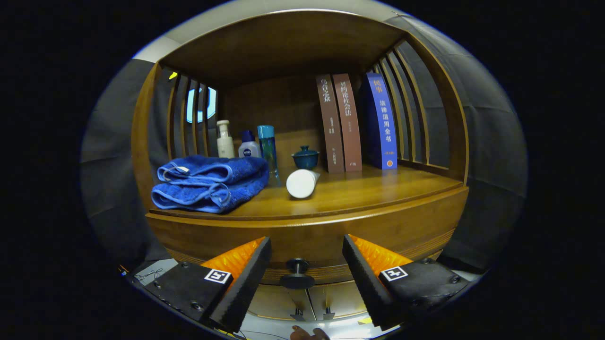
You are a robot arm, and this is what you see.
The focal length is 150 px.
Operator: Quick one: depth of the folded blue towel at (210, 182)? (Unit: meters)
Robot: ~0.182 m.
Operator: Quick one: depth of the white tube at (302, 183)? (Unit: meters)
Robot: ~0.200 m.
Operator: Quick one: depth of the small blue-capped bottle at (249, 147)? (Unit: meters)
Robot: ~0.382 m.
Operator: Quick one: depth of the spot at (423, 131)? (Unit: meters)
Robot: ~0.225 m.
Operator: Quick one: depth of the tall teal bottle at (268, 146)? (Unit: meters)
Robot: ~0.358 m.
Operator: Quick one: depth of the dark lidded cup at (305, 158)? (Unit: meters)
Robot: ~0.370 m.
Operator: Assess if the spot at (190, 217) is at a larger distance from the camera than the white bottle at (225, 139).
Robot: No.
